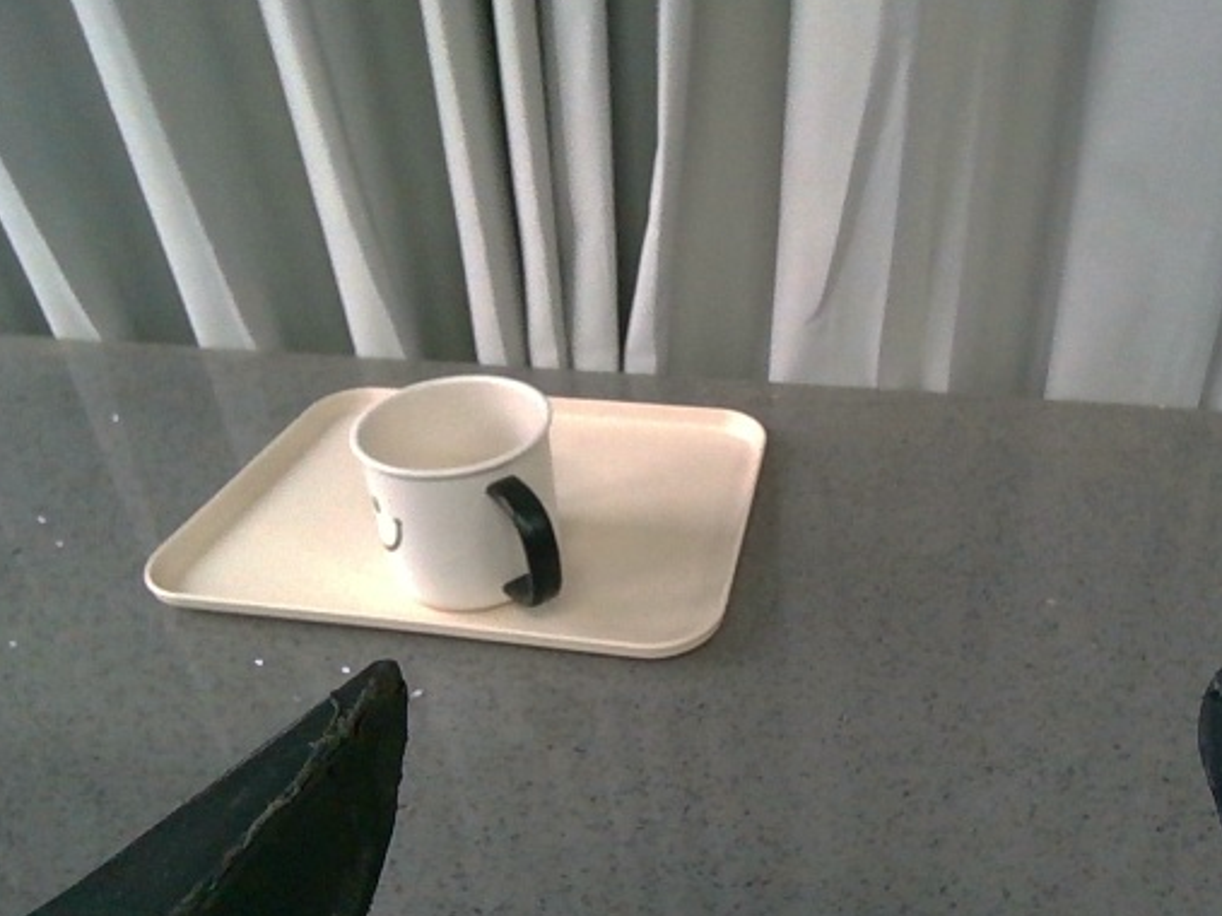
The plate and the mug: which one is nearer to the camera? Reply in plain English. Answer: Closer: the mug
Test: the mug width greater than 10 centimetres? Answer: no
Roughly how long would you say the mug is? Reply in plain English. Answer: Around 12.2 centimetres long.
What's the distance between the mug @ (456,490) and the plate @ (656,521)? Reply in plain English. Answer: 14.1 centimetres or so.
